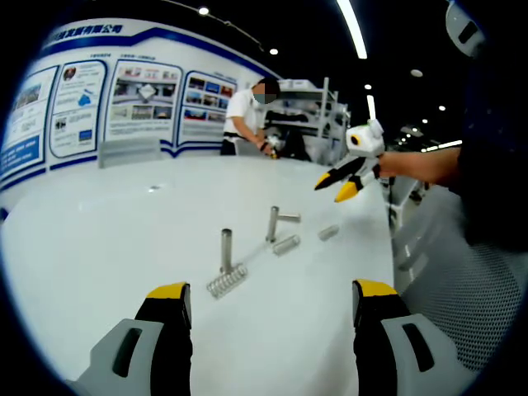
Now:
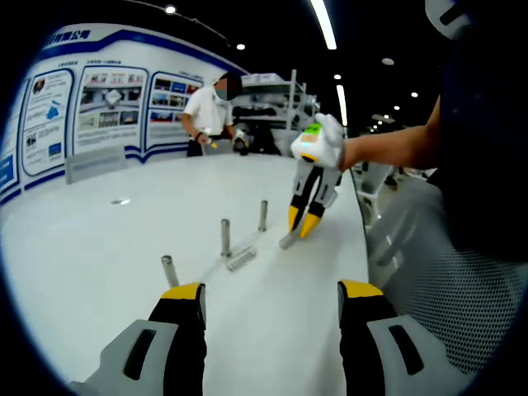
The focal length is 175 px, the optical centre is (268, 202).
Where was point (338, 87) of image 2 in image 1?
[368, 97]
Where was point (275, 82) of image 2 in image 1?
[308, 89]
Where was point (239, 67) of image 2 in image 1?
[272, 71]
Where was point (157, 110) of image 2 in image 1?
[191, 107]
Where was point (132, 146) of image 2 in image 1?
[164, 140]
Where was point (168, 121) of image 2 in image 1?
[202, 120]
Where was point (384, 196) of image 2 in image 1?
[409, 210]
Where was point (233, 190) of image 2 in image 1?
[268, 189]
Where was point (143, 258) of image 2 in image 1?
[185, 238]
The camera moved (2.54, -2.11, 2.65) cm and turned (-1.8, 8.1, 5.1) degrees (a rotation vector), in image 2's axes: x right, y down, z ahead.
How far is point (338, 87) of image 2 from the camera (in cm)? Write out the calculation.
In image 1: (368, 97)
Lens distortion: too large to triangulate
Depth: about 372.3 cm
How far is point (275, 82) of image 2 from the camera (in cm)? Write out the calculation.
In image 1: (308, 89)
Lens distortion: too large to triangulate
Depth: about 206.2 cm
